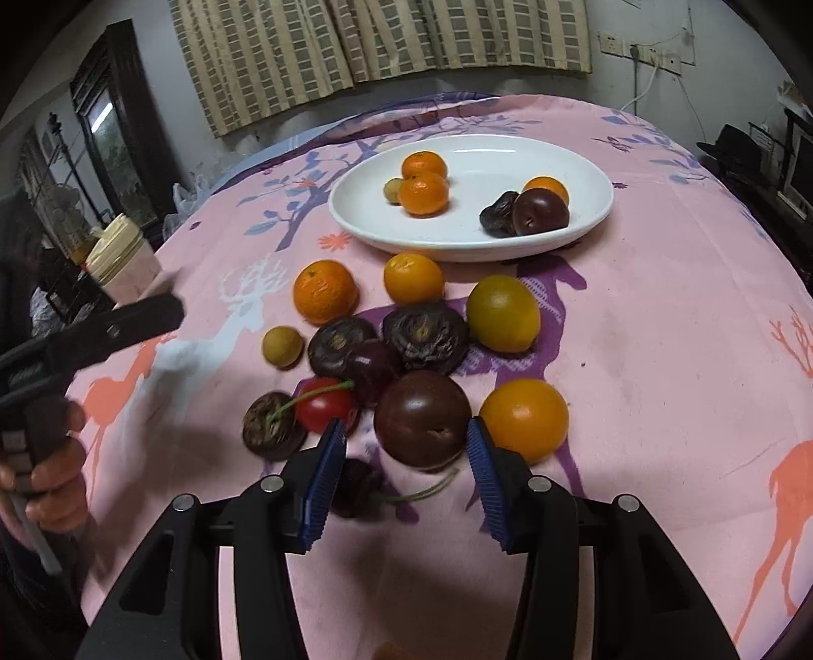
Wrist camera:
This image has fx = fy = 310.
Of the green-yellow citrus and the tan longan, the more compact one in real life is the tan longan.
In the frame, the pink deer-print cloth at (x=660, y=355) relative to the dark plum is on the right.
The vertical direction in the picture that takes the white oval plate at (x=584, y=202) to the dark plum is down.
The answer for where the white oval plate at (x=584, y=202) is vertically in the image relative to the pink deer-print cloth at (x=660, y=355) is up.
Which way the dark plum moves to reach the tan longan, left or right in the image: left.
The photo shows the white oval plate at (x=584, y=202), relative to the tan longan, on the right.
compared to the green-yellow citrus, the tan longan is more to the left in this shot.
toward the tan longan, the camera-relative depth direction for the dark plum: farther
